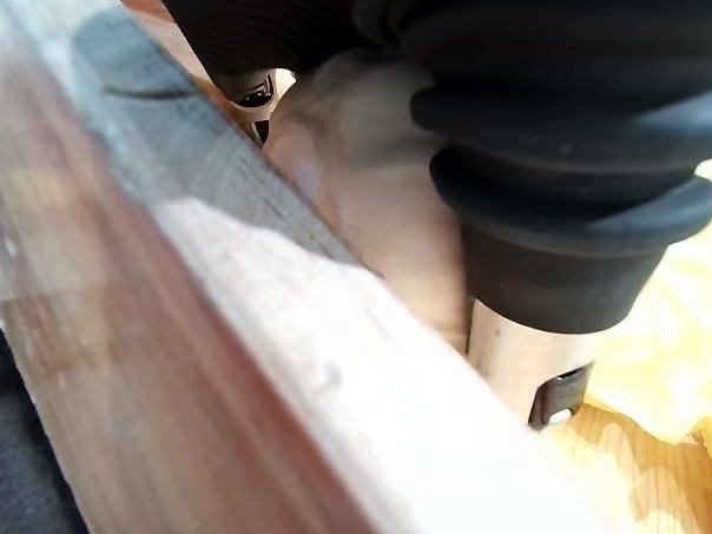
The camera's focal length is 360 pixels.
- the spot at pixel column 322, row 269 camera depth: 4.8 cm
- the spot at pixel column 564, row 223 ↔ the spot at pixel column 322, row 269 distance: 3.8 cm
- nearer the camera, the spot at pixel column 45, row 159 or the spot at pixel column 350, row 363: the spot at pixel column 350, row 363
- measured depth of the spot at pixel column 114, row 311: 6.3 cm
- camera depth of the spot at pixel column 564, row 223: 5.5 cm
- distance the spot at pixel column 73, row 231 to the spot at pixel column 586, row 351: 9.8 cm
